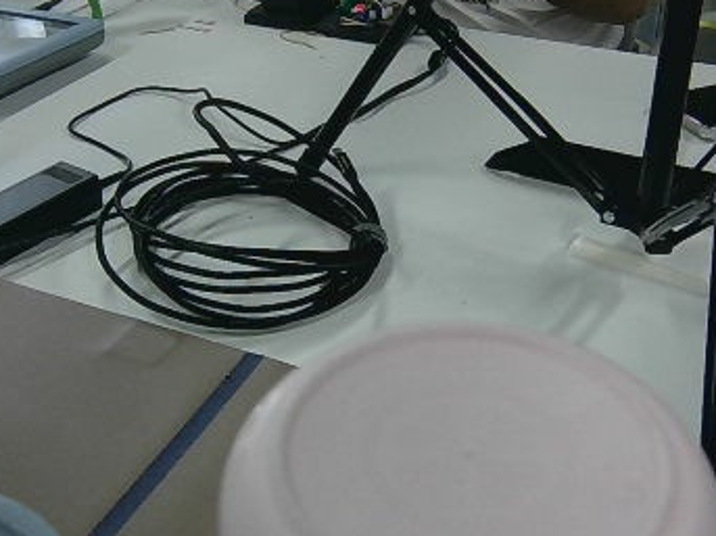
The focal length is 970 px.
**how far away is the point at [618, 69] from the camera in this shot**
99.6 centimetres

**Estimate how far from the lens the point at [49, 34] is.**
102.5 centimetres

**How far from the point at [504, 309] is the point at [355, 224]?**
13.9 centimetres

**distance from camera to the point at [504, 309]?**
66.0 centimetres

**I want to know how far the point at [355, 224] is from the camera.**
73.3 centimetres

